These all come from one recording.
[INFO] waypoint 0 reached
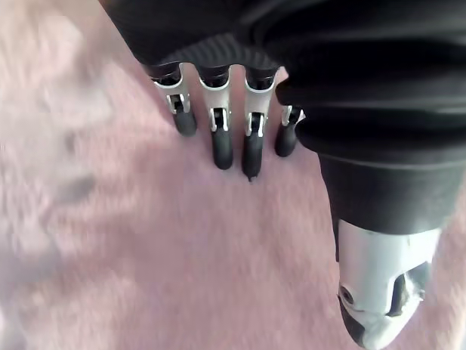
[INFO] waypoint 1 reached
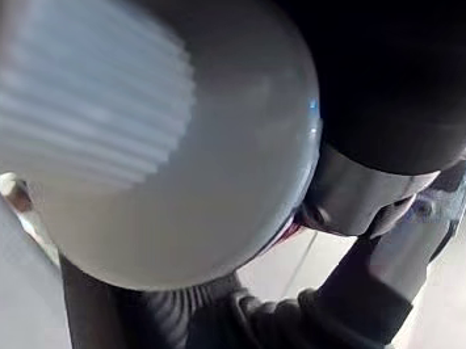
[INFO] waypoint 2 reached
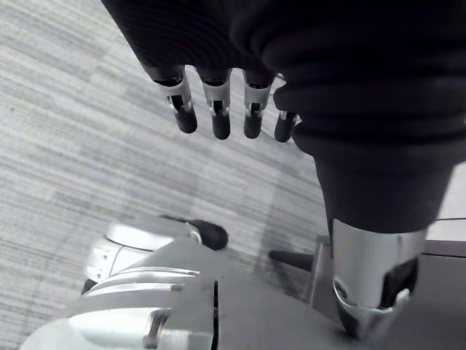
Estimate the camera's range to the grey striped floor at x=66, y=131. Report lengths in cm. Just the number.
52
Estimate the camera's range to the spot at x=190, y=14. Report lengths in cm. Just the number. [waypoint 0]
7
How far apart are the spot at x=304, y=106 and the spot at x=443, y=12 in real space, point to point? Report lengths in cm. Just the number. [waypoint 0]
3
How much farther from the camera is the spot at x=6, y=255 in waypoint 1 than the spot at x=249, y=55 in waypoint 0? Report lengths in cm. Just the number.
39
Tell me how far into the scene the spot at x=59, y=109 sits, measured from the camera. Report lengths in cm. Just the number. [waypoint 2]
53
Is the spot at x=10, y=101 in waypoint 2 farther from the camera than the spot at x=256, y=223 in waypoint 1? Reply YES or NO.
YES.
